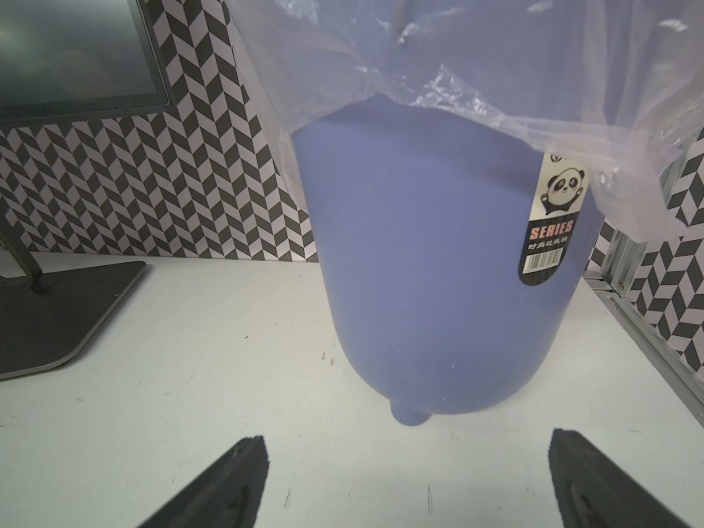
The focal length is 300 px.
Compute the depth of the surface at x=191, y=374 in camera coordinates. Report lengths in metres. approx. 0.305 m
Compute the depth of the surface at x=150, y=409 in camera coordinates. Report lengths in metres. approx. 0.275 m
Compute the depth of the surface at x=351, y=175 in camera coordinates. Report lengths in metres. approx. 0.130 m
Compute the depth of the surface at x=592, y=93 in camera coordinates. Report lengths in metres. approx. 0.088 m
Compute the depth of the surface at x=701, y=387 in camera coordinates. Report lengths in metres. approx. 0.257 m
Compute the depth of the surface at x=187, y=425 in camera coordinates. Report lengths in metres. approx. 0.257 m
